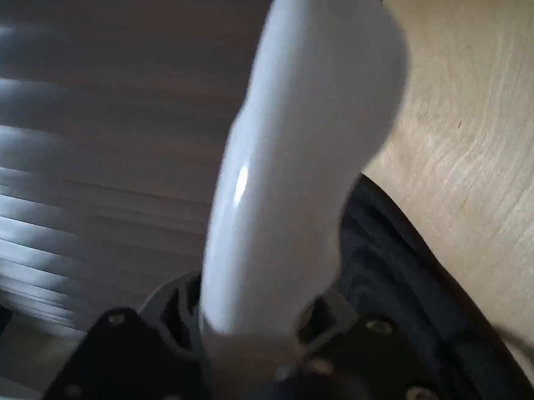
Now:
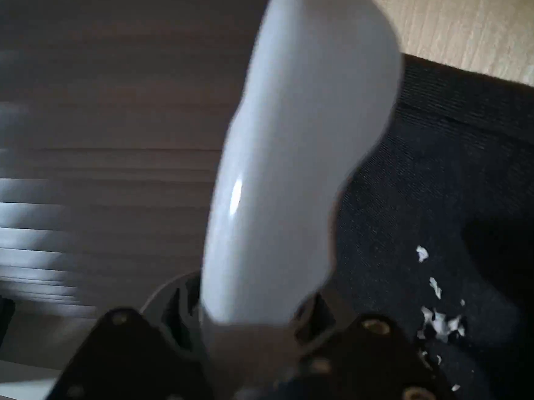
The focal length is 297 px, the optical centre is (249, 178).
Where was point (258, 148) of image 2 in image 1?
moved
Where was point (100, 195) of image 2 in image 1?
[116, 232]
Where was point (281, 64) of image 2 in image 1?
moved
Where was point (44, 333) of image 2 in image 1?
[35, 348]
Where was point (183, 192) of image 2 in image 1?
[197, 242]
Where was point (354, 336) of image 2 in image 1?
on the gripper
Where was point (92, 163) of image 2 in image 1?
[114, 201]
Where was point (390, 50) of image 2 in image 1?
moved
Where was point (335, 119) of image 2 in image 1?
moved
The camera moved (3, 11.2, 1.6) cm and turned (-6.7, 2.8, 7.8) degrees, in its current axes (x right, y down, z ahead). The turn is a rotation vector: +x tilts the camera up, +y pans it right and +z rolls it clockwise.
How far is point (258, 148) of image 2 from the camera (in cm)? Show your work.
Match in image 1: it moved, so can't triangulate
Depth: about 6.6 cm
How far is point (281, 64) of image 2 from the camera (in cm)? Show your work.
Match in image 1: it moved, so can't triangulate
Depth: about 6.3 cm
